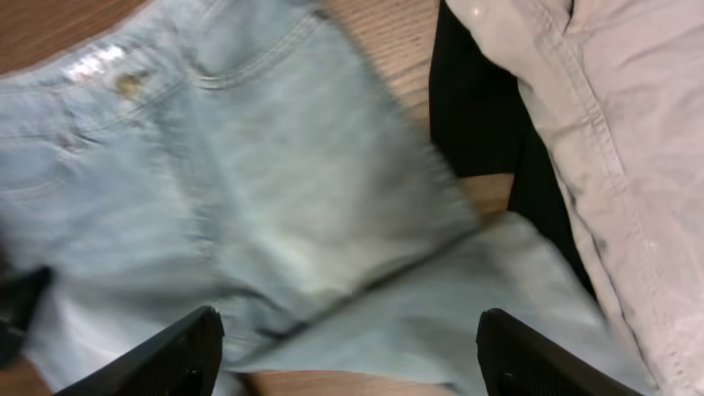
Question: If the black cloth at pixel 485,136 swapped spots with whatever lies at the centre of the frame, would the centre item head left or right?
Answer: right

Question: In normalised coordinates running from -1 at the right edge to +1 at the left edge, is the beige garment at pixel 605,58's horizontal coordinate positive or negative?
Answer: negative

